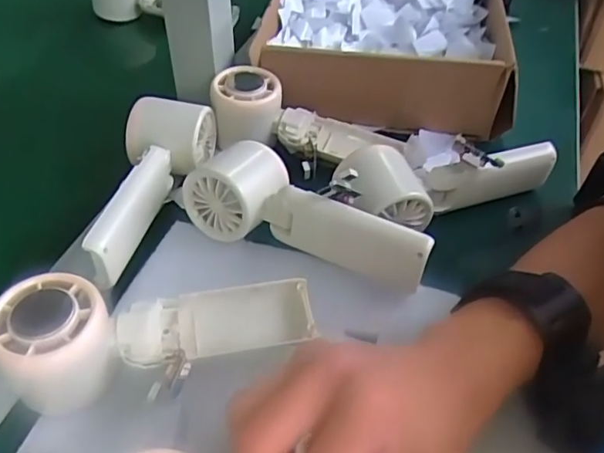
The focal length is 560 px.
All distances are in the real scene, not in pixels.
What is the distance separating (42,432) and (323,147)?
293 mm

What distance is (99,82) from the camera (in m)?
0.675

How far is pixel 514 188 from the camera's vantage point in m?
0.426

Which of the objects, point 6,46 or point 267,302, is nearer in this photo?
point 267,302

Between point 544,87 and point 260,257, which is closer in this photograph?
point 260,257

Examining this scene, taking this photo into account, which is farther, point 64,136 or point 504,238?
point 64,136

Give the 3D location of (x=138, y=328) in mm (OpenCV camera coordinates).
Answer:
(-88, 55, 304)

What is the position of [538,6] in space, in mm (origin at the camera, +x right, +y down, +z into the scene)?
(279, -260, 658)

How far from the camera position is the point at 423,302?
0.354 m

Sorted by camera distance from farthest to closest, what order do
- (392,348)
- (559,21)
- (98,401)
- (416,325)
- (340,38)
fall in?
(559,21) → (340,38) → (416,325) → (98,401) → (392,348)

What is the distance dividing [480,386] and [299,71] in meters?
0.283

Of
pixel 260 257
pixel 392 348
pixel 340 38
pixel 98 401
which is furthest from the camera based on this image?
pixel 340 38

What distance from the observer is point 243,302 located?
0.325 metres

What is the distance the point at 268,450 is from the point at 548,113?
62.9 centimetres

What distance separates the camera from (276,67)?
0.444 meters

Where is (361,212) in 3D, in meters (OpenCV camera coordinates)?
(0.037, -0.009, 0.348)

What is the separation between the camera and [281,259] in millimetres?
377

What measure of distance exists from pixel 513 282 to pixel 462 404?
0.298ft

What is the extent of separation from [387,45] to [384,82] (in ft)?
0.367

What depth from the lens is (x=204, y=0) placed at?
1.335 ft

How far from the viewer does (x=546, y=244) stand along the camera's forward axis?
34.7 centimetres

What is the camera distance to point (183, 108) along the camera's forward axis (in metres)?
0.427

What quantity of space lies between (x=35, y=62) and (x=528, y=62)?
59.7 cm
